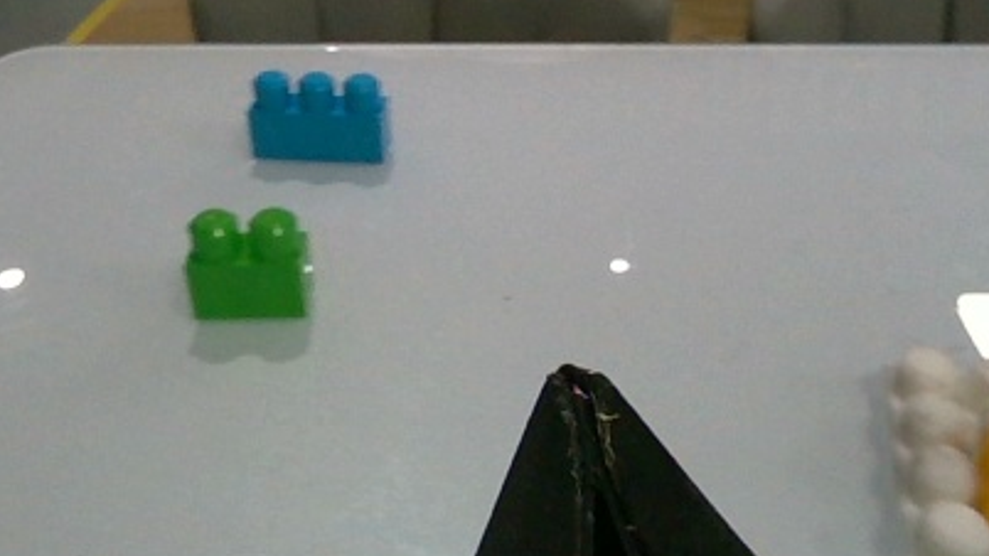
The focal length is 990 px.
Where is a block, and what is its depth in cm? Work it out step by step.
Position in the image: (311, 124)
Edge pixels: (249, 113), (387, 119)
Apparent size = sqrt((387 - 249)^2 + (119 - 113)^2) = 138 px
True size: about 9.6 cm
Distance = focal length * true size / apparent size = 990 * 9.6 / 138 = 68.9 cm
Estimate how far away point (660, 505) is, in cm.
7.8
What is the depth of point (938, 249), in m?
0.604
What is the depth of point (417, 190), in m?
0.666
